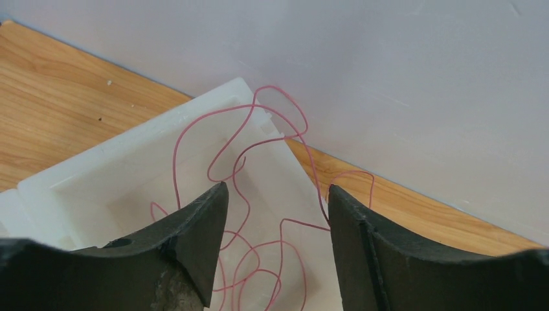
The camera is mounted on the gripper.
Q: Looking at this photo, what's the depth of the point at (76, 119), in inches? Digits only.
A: 8.2
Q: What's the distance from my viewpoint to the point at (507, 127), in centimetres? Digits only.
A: 14.4
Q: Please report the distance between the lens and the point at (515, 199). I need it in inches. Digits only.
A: 8.5
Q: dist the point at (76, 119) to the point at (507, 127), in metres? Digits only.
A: 0.281
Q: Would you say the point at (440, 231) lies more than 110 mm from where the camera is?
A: yep
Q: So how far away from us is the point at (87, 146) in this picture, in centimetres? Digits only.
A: 20.7
